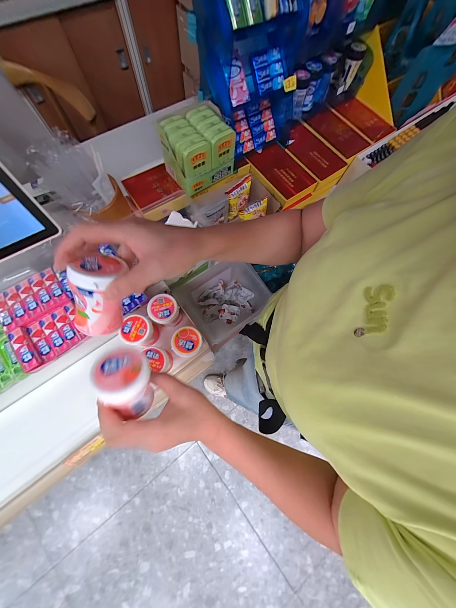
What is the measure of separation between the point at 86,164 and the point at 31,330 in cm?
31.8

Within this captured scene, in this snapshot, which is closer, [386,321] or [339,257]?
[386,321]

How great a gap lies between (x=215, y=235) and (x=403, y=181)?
7.22 inches

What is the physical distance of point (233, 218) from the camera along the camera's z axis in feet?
1.85

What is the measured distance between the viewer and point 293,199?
0.50 meters

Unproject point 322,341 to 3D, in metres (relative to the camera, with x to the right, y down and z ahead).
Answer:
(0.096, 0.038, 0.209)

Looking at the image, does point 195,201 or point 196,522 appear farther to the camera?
point 196,522

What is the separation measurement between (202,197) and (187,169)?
96 mm

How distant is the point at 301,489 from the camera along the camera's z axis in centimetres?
25.9

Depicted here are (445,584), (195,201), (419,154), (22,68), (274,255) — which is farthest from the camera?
(22,68)

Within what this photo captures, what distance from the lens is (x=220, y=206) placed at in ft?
1.57

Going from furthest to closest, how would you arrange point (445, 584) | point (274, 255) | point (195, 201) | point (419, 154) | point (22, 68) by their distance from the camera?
1. point (22, 68)
2. point (195, 201)
3. point (274, 255)
4. point (419, 154)
5. point (445, 584)

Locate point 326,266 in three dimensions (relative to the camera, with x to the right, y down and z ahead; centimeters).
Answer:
(10.7, -4.0, 22.3)

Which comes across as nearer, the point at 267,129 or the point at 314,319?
the point at 314,319

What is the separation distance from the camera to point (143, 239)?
0.664 feet

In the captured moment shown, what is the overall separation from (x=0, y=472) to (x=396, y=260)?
0.66m

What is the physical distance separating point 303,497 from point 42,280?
1.732 ft

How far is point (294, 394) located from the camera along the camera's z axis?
0.708ft

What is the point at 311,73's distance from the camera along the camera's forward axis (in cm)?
52.0

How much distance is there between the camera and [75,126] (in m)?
1.05

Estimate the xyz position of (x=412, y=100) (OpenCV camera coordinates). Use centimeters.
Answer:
(52.6, -58.0, 58.6)

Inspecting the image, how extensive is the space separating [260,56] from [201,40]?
11.6cm

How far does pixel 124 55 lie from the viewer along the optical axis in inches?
45.03
